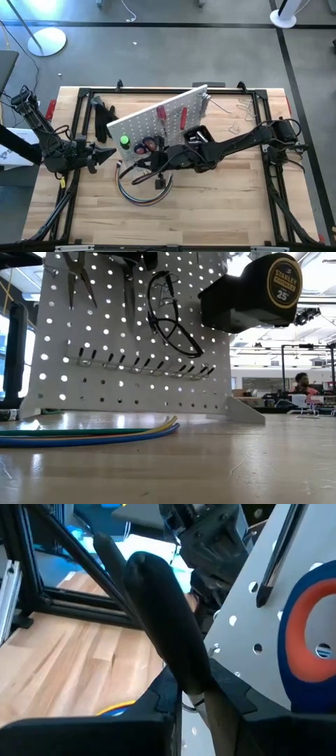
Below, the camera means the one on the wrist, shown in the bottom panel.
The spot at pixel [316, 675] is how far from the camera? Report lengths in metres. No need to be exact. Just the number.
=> 0.09
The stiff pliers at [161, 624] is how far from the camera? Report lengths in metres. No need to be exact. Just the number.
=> 0.06
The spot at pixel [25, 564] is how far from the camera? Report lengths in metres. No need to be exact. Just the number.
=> 0.40
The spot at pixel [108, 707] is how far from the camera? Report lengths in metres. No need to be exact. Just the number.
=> 0.33
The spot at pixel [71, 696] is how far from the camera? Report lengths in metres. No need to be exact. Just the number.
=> 0.34
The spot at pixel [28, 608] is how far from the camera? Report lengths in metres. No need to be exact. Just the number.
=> 0.45
